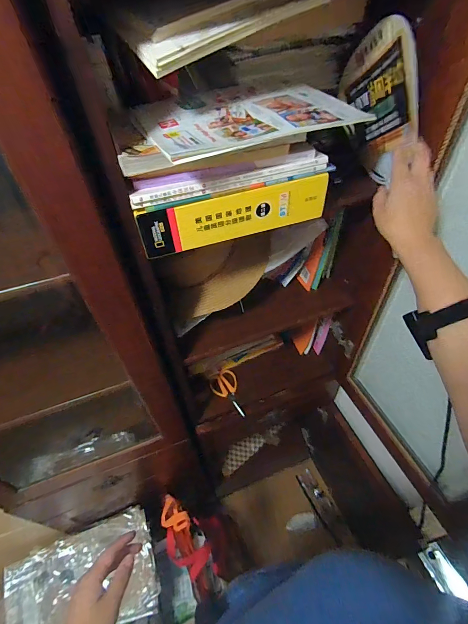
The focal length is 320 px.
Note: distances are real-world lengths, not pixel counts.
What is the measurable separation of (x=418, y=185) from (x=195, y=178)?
0.941 ft

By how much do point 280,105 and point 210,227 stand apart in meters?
0.183

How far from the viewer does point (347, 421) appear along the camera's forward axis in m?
1.036

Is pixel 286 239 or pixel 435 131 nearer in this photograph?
pixel 435 131

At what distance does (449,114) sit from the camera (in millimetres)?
418

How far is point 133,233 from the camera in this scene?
422 mm

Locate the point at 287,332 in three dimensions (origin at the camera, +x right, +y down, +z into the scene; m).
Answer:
(0.170, 0.066, 1.015)

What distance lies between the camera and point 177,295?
0.643 metres

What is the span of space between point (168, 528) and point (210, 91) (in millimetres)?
1176

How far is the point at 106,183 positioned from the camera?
14.21 inches

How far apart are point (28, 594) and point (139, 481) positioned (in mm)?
425

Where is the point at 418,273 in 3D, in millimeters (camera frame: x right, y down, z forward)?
(232, -49, 406)

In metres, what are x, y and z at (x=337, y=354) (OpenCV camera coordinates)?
(0.288, 0.117, 0.894)

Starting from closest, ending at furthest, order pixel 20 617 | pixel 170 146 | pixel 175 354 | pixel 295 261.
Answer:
pixel 170 146 < pixel 175 354 < pixel 295 261 < pixel 20 617

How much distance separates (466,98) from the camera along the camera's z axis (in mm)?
397

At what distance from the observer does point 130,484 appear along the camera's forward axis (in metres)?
1.143

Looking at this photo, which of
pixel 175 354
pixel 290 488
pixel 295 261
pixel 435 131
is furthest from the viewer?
pixel 290 488

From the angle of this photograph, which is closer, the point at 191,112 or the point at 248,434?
the point at 191,112

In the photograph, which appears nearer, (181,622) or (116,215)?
(116,215)

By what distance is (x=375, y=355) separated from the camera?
0.827 metres

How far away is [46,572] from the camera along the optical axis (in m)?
0.992

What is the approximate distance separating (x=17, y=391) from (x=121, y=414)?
807mm

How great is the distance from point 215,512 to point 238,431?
12.96 inches
